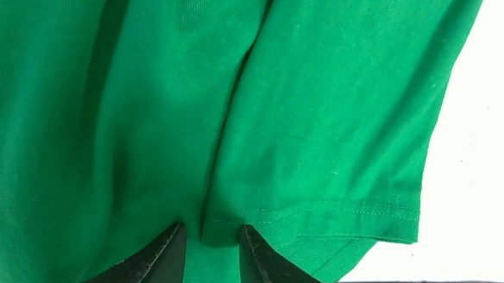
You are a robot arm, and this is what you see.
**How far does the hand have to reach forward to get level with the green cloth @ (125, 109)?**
10 mm

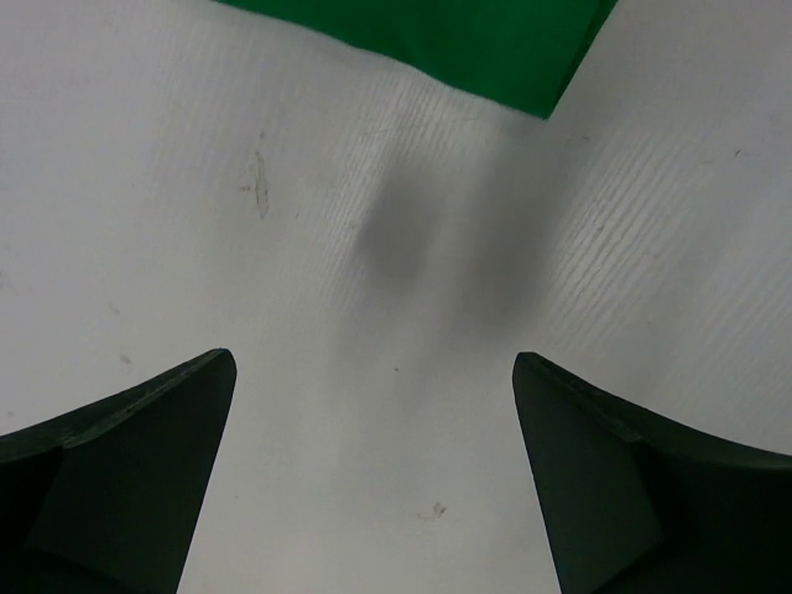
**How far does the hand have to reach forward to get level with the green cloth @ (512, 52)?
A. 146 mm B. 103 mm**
B

